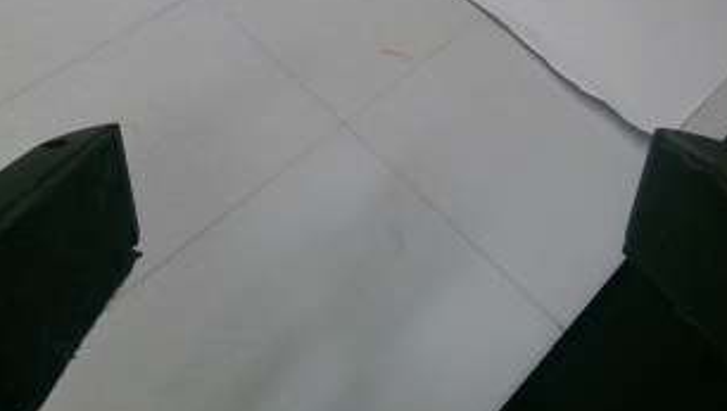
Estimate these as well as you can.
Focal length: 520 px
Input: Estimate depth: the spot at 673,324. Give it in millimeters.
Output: 196 mm
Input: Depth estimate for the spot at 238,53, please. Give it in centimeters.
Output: 20.7 cm
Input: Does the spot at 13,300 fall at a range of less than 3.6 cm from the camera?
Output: No
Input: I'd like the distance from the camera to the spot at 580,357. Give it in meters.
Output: 0.186 m
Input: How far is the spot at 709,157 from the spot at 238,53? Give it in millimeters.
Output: 175 mm
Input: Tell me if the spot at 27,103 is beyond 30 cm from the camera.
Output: No
